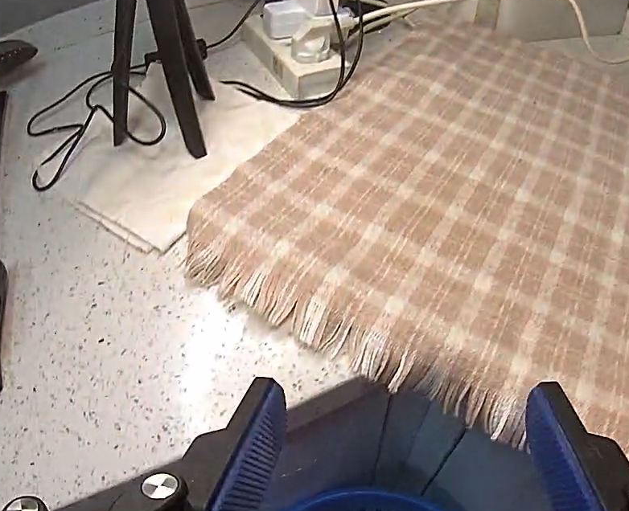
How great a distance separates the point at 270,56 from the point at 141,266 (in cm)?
26.1

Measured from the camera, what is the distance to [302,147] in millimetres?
381

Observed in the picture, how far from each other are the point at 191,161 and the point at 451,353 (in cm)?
24.8

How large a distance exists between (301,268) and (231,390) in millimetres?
81

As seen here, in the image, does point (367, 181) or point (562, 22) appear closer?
point (367, 181)

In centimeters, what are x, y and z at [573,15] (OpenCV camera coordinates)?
(33.9, -33.5, 55.3)

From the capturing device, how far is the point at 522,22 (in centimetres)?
52.9

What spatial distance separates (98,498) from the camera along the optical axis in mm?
223

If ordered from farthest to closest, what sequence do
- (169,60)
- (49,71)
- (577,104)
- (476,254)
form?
1. (49,71)
2. (577,104)
3. (169,60)
4. (476,254)

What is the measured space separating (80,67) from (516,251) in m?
0.516

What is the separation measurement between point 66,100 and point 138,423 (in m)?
0.371

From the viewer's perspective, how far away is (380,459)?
51.7cm

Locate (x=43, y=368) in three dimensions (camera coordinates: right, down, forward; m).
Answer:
(-0.170, 0.067, 0.268)

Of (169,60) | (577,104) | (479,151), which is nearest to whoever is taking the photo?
(169,60)

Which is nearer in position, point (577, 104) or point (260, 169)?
point (260, 169)

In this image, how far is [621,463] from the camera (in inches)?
2.80

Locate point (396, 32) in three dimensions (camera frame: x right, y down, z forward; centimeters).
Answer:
(8.5, -25.6, 52.2)

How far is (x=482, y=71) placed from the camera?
473mm

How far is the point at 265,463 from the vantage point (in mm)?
101

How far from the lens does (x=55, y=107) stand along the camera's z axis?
45.6 cm

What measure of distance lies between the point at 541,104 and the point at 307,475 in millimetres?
424

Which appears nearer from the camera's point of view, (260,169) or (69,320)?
(69,320)

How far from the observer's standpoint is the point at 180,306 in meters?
0.297
